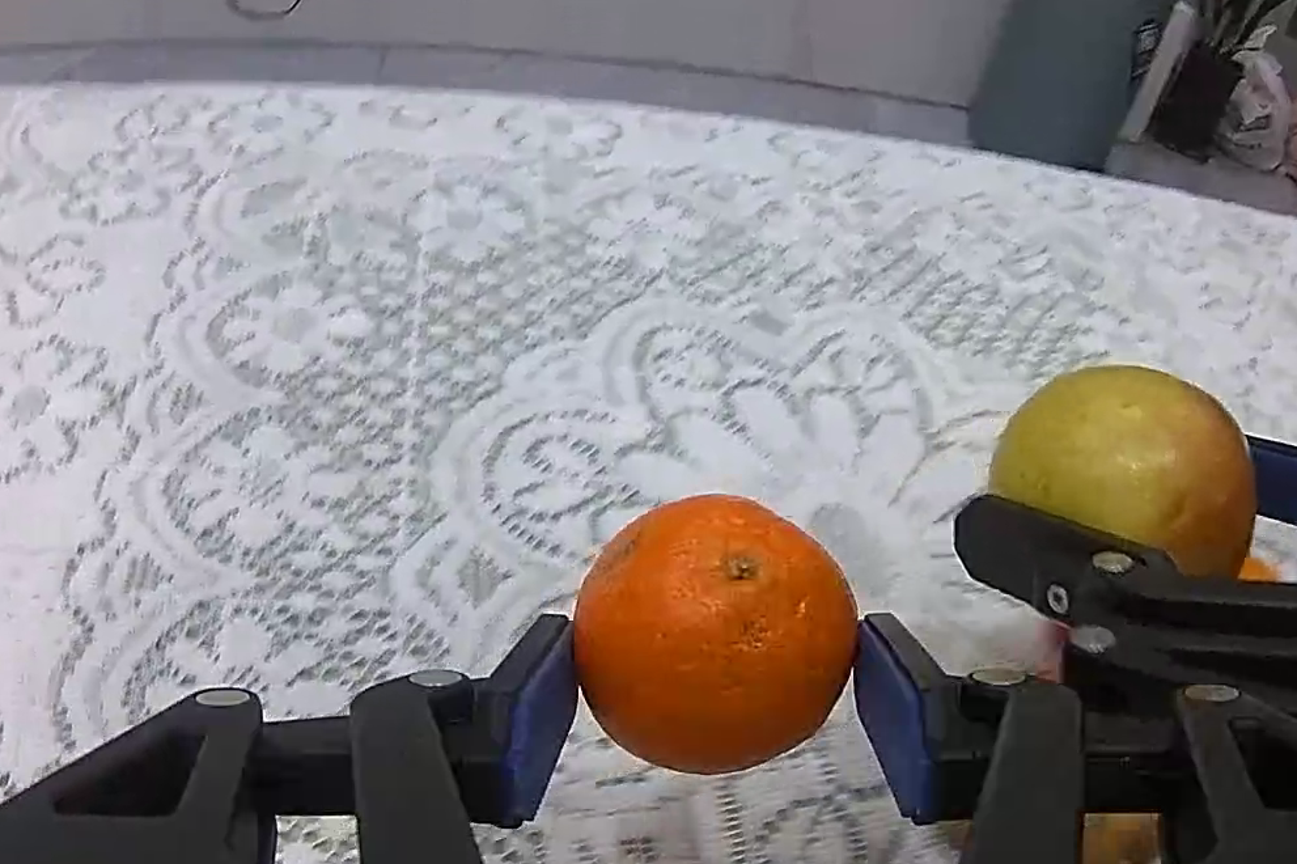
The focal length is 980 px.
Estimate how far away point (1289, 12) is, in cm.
194.9
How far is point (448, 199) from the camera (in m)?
0.398
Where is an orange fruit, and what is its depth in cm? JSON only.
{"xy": [717, 621], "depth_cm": 13.8}
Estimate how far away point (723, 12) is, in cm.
149.4
